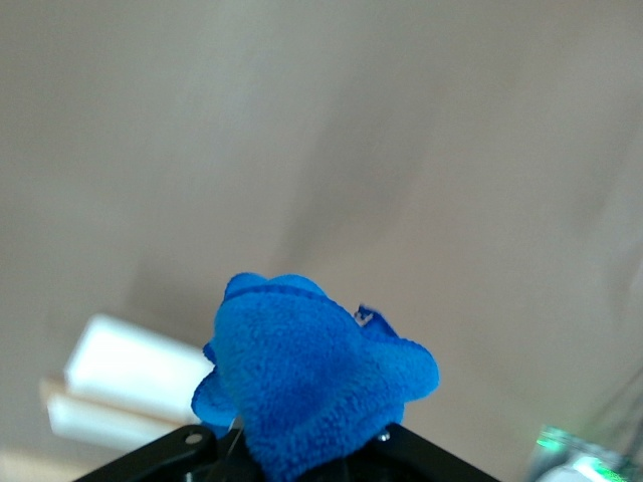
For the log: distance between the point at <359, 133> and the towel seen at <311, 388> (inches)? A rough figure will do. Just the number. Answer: 16
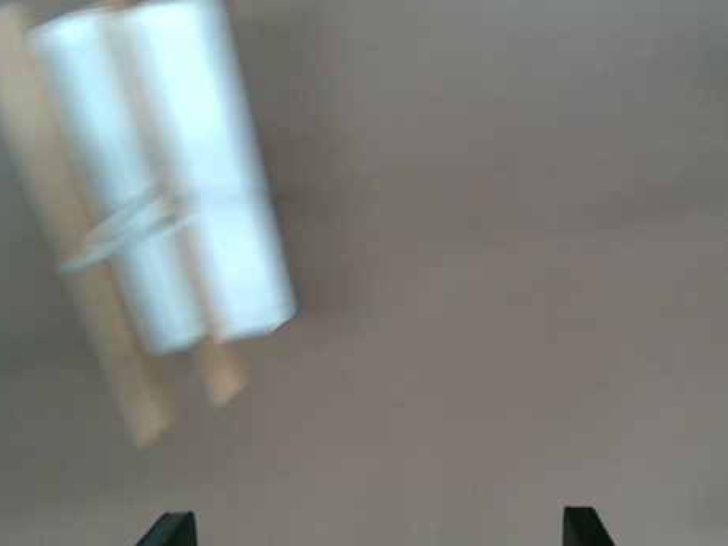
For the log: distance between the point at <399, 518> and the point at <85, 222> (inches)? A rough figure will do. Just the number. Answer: 16
